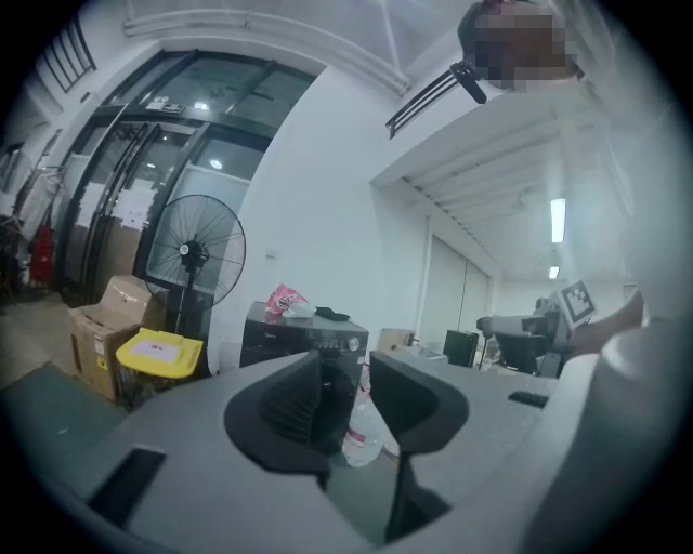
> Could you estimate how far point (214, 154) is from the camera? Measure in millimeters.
1315 millimeters
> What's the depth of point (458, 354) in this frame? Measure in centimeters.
213 centimeters
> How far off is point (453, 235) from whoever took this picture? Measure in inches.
105 inches
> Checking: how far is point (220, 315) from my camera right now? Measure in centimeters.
112 centimeters
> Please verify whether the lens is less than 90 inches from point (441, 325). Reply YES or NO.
NO
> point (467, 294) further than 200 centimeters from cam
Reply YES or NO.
YES
